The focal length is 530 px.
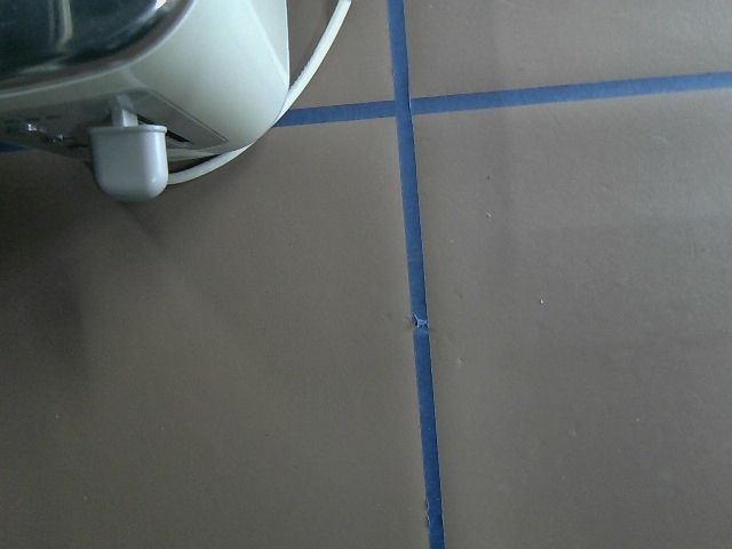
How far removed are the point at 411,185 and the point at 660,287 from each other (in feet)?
0.554

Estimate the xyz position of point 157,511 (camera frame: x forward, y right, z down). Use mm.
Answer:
(346, -136, 152)

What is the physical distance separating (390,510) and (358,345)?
0.110 meters

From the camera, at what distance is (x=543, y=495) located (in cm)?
34.4

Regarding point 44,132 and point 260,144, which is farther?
point 260,144

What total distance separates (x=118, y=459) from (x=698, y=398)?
374 mm

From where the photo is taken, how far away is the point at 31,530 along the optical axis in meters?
0.347

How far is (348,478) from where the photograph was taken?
343 mm

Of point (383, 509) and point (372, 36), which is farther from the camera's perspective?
point (383, 509)

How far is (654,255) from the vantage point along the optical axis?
1.088 ft

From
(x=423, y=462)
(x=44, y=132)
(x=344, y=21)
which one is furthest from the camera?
(x=423, y=462)

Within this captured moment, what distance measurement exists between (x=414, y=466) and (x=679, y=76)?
293 mm

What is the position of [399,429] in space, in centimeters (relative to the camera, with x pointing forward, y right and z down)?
(34.1, 2.1, 9.7)

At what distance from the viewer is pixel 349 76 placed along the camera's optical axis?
0.324 metres

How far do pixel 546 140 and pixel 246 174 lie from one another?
0.609ft

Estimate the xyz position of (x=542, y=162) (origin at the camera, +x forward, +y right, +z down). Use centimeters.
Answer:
(32.8, 10.8, -7.1)

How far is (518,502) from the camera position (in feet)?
1.128

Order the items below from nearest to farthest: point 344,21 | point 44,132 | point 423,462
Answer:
point 44,132
point 344,21
point 423,462

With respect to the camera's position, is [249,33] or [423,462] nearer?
[249,33]

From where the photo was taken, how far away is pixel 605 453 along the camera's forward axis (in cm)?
34.1

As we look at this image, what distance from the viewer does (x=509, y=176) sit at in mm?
329

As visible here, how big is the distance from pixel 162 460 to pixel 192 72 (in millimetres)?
256

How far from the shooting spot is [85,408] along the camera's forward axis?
0.341 metres
